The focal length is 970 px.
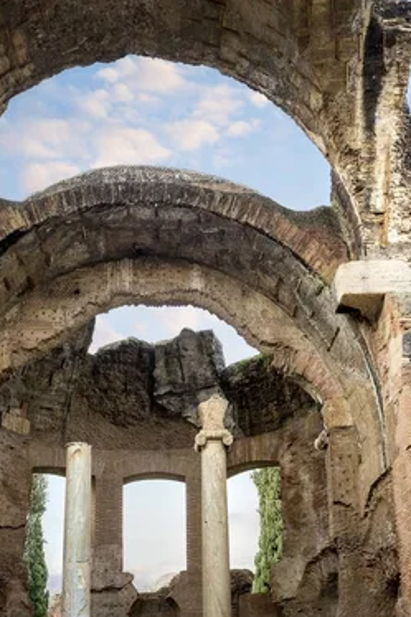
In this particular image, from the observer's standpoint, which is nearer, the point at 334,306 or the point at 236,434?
the point at 334,306

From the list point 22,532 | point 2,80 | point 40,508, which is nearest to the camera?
point 2,80

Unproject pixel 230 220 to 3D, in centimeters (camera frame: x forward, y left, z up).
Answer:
(1192, -30, 109)

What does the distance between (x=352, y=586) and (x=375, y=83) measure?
5.98 metres

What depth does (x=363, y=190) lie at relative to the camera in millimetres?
10359

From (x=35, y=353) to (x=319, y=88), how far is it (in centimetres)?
510

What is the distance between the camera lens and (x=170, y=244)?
1285 cm

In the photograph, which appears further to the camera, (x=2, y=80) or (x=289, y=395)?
(x=289, y=395)

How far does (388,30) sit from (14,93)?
418 cm

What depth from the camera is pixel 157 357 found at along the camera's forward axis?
1829 cm

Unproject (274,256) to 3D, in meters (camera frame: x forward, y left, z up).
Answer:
(12.12, -0.86, 0.65)

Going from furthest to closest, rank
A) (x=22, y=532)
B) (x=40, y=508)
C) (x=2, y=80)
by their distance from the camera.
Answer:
(x=40, y=508) → (x=22, y=532) → (x=2, y=80)

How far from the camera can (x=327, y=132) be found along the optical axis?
10668 millimetres

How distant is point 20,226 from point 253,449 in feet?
25.8

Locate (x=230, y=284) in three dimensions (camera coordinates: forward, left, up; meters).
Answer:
(13.13, -0.33, 0.32)

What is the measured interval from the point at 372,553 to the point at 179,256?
178 inches

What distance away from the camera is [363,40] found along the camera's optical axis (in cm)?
1022

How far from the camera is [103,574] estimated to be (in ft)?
57.7

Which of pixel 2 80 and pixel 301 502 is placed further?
pixel 301 502

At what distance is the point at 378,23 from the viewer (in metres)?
10.3

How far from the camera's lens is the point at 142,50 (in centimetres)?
1108

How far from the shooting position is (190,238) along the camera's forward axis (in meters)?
12.7

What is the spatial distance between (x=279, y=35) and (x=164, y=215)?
9.34 feet
